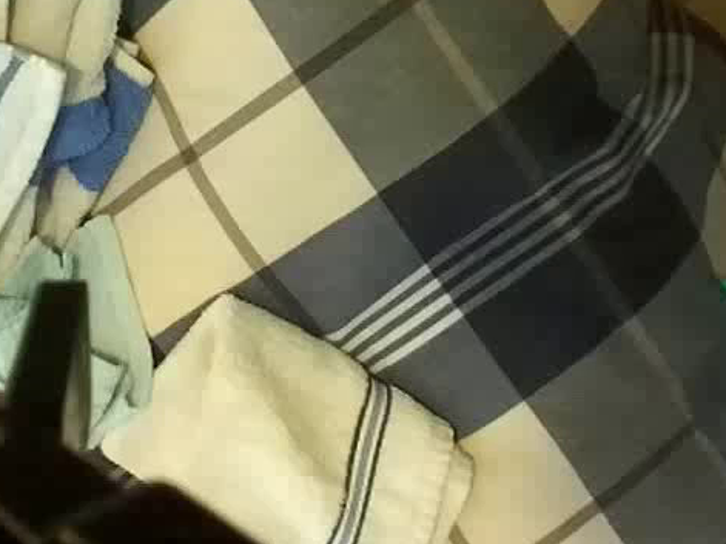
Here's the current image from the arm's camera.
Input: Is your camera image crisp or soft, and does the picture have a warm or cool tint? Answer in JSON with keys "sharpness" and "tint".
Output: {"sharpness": "soft", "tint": "warm"}
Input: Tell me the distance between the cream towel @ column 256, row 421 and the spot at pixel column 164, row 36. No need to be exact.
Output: ~23 cm
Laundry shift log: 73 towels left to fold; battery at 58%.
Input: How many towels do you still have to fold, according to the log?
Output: I still have 73 towels left to fold.
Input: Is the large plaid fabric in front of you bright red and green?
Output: No, the plaid fabric is mostly cream, grey and dark navy or black.
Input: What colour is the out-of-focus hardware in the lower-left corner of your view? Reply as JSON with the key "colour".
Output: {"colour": "black"}
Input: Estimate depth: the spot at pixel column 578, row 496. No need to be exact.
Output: ~70 cm
